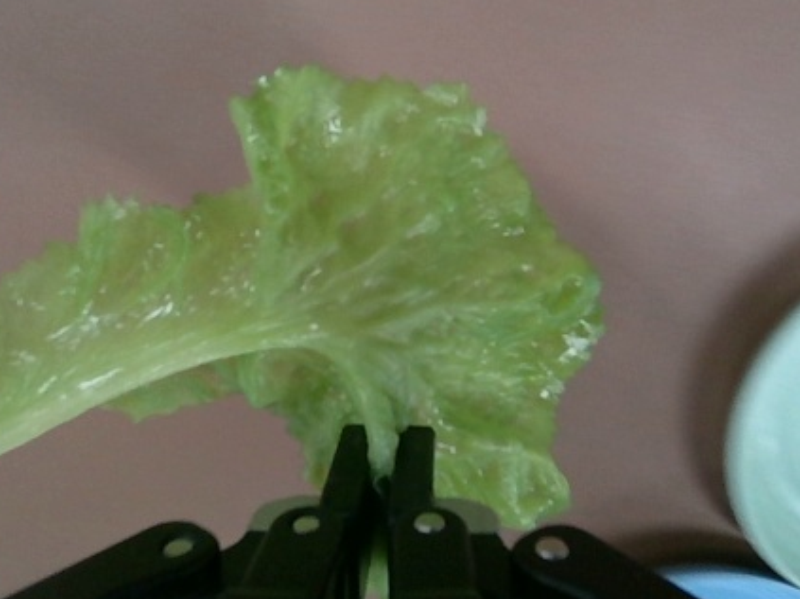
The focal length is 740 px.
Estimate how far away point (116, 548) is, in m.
0.110
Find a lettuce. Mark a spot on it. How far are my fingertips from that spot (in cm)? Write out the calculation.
Where the fingertips would meet: pixel (385, 496), depth ≈ 16.4 cm
Lettuce: pixel (384, 286), depth ≈ 15.3 cm
Forward = object depth − fingertip depth = 15.3 − 16.4 = -1.1 cm
Right of the fingertips ≈ 0.1 cm
Down from the fingertips ≈ -4.8 cm
Total distance = √(forward² + right² + down²) = √((-1.1)² + 0.1² + (-4.8)²) = 4.9 cm
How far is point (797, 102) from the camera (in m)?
0.318
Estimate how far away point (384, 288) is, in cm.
15.3
